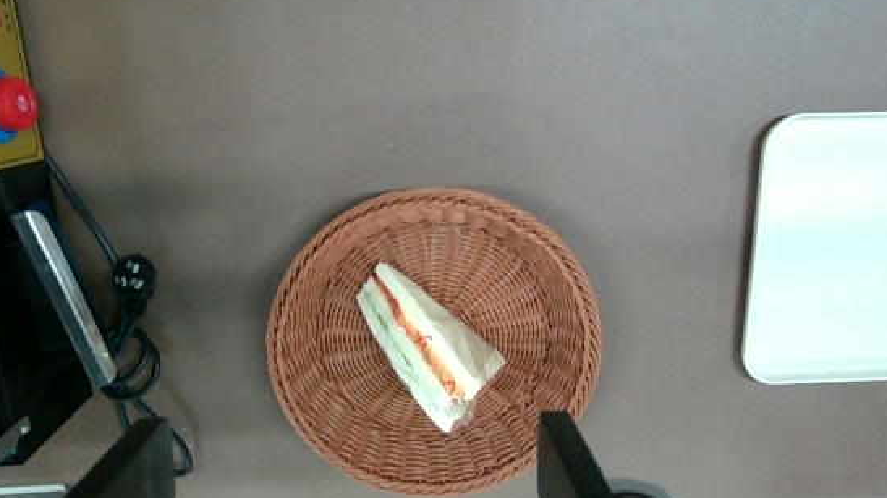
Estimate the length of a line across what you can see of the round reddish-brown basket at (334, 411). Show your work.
True span ~ 29.1 cm
Edges: (321, 455), (544, 225)
Span in pixels = sqrt((544 - 321)**2 + (455 - 225)**2) = 320 px
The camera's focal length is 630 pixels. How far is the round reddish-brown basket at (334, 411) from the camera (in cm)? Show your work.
Depth = focal length * true span / span in pixels = 630 * 29.1 / 320 = 57.3 cm
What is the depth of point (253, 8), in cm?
53.1
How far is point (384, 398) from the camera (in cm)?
60.4
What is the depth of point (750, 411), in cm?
63.1
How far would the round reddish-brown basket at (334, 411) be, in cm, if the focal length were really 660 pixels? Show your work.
Depth = focal length * true span / span in pixels = 660 * 29.1 / 320 = 60.0 cm
